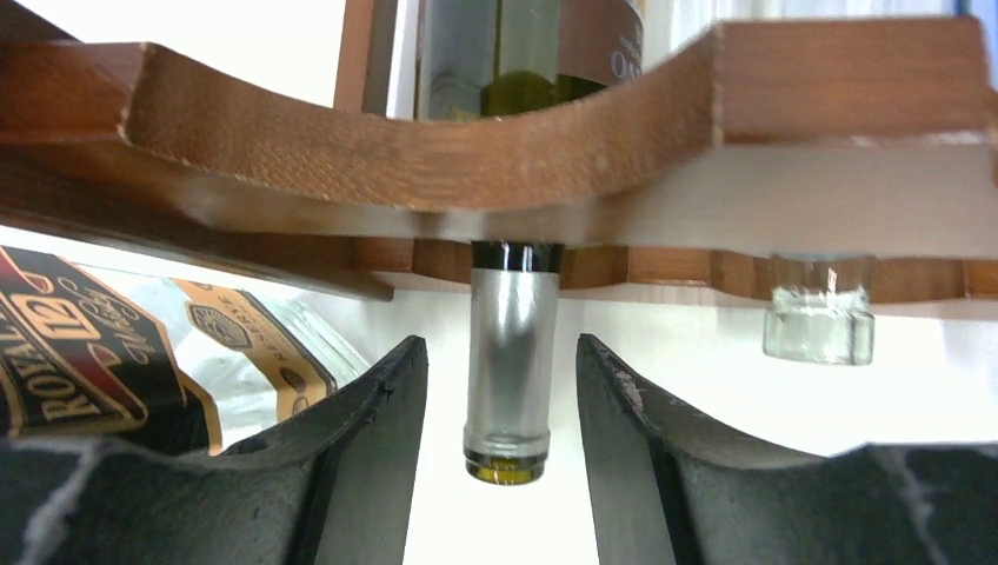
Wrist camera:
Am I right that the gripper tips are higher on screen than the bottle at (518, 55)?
no
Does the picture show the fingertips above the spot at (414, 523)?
yes
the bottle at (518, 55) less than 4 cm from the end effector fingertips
no
